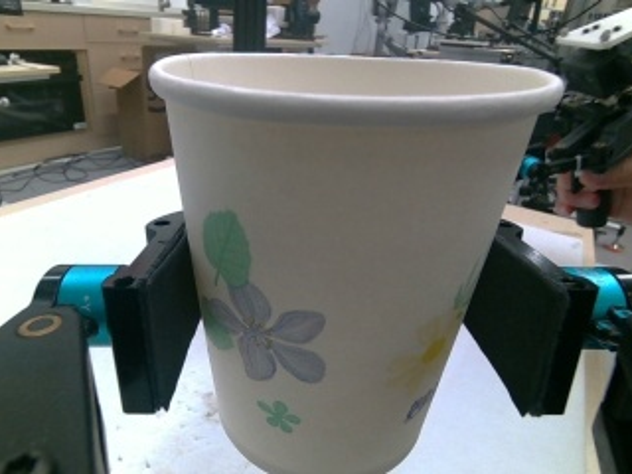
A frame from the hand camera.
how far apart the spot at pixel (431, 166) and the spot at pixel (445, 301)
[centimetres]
2.8 centimetres
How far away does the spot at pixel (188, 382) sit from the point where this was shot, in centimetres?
24.5 centimetres
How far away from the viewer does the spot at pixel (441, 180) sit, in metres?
0.059 metres
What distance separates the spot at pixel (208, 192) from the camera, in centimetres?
6.6 centimetres
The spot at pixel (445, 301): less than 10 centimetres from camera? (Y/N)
Y
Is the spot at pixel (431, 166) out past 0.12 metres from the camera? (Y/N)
N
